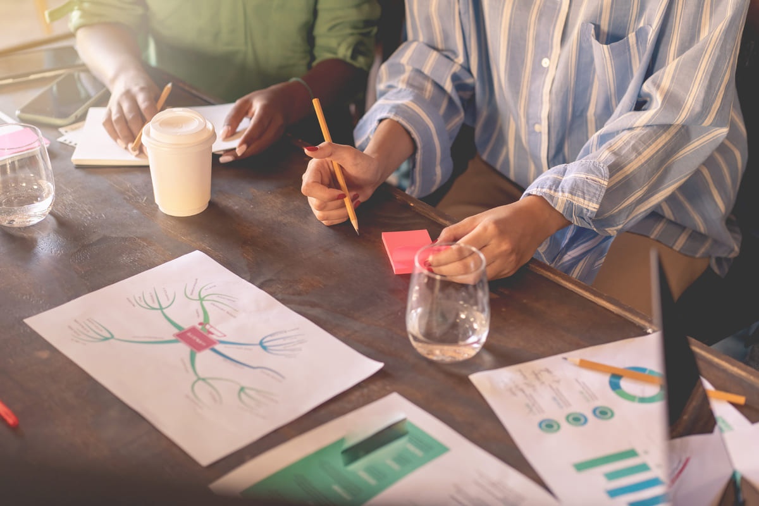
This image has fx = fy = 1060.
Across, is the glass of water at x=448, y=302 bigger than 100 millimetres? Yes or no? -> No
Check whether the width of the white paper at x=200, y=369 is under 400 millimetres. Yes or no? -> Yes
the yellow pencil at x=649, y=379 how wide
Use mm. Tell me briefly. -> Best guess: 7 millimetres.
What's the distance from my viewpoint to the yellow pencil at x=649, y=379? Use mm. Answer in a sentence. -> I'd estimate 1001 millimetres.
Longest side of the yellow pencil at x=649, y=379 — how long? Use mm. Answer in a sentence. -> I'd say 175 millimetres.
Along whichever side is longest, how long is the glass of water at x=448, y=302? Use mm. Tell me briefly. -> around 113 millimetres
